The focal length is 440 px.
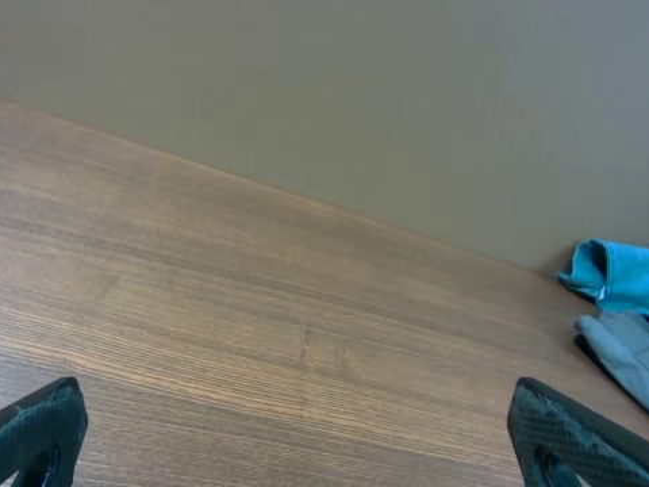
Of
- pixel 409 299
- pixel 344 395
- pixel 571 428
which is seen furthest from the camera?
pixel 409 299

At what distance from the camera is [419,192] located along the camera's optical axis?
635 millimetres

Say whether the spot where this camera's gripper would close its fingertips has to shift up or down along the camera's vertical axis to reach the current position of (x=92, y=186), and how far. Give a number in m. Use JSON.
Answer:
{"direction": "up", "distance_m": 0.094}

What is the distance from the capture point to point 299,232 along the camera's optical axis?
0.530m

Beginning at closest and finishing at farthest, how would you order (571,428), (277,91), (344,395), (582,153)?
(571,428) < (344,395) < (277,91) < (582,153)

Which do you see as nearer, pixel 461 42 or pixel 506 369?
pixel 506 369

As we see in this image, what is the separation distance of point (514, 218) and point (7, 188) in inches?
25.23

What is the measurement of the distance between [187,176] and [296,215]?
14.6cm

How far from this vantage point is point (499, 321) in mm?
531

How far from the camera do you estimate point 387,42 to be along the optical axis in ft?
1.733

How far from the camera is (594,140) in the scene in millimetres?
612

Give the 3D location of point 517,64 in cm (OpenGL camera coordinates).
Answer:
(23.7, 22.1, -55.2)

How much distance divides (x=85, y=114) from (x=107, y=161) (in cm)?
10.1

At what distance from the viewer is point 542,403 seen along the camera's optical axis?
8.6 cm

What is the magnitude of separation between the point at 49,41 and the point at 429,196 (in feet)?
1.722

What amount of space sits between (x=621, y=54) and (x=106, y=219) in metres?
0.628

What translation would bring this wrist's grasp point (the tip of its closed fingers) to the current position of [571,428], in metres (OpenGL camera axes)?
(0.048, 0.002, 0.018)

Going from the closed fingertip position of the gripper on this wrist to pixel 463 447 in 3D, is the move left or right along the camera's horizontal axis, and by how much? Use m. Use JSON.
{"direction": "right", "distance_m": 0.112}

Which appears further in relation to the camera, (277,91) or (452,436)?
(277,91)

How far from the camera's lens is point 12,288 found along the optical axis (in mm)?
296

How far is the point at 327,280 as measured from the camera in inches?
18.29

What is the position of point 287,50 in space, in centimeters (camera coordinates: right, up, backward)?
(-4.5, 23.1, -52.4)

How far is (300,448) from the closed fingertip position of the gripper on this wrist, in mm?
212

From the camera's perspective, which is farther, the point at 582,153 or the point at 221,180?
the point at 582,153

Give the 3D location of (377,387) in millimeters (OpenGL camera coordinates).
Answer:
(43, -117, -357)

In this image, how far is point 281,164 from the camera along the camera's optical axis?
0.598 m

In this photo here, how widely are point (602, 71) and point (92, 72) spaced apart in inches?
24.93
